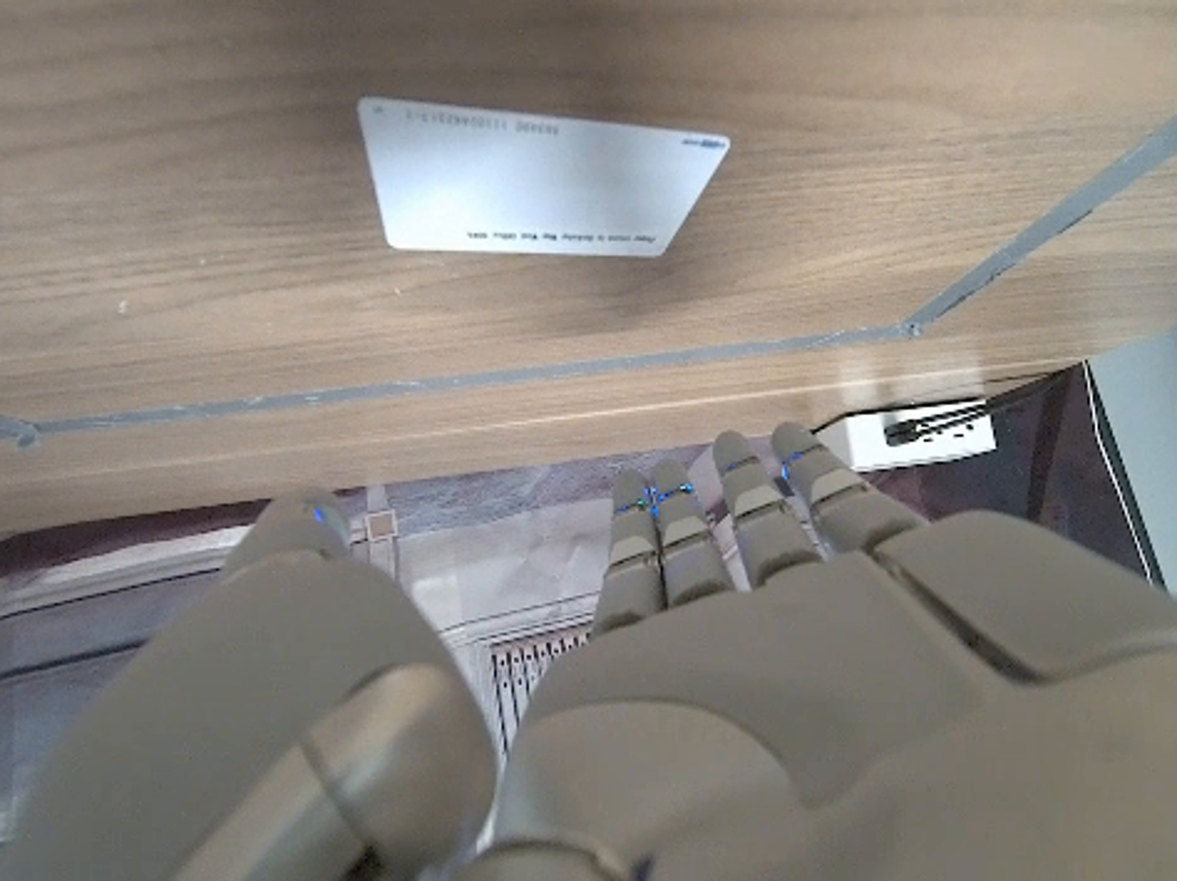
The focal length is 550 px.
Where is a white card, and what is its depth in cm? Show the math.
Pixel: (497, 182)
Edge pixels: (374, 171), (692, 205)
Apparent size = √((692 - 374)² + (205 - 171)²) = 320 px
Physical size ≈ 8.4 cm
Depth = focal length × physical size / apparent size = 550 × 8.4 / 320 = 14.4 cm
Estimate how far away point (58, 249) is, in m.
0.140
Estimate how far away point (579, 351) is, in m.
0.265
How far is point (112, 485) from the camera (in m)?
0.379
